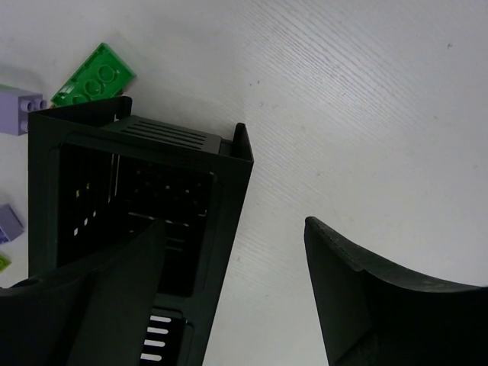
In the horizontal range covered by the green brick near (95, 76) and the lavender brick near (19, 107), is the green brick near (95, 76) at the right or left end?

Right

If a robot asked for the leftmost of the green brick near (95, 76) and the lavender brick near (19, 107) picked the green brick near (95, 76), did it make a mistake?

Yes

